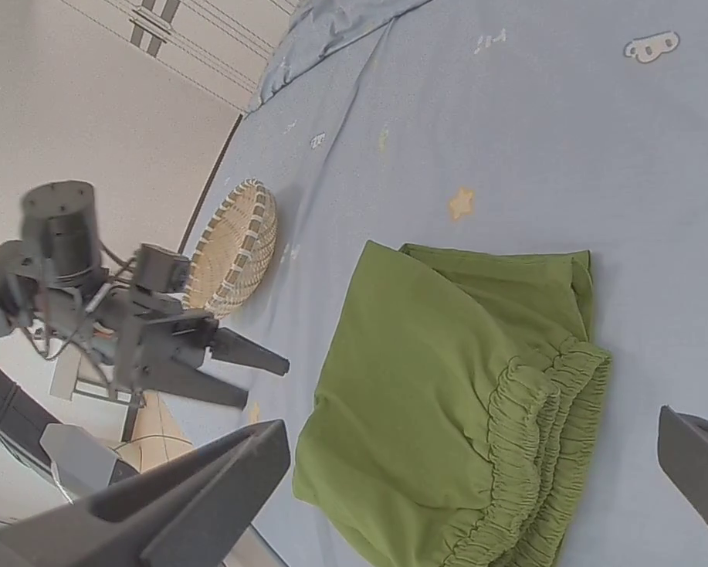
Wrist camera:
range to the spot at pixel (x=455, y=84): 456 millimeters
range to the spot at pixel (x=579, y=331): 234 millimeters
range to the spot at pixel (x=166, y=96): 2748 millimeters
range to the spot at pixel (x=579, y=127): 289 millimeters
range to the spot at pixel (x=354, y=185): 567 millimeters
